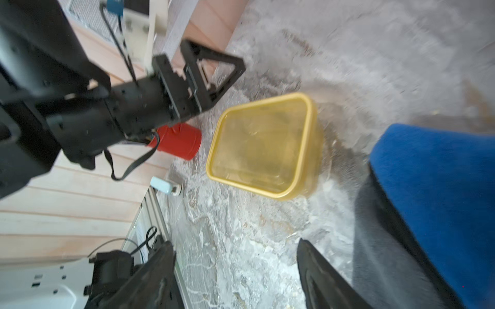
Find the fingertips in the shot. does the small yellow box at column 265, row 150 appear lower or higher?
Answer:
higher
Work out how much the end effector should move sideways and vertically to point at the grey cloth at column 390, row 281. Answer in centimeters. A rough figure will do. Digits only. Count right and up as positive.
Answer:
12, -5
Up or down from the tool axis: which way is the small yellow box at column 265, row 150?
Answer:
down
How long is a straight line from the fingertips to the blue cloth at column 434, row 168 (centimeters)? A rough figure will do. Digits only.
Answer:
16
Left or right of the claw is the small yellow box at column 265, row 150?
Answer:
right
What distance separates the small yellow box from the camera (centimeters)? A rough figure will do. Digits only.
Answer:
31
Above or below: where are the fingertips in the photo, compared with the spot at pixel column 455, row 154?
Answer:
below
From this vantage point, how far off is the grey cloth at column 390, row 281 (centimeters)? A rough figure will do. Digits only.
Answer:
13
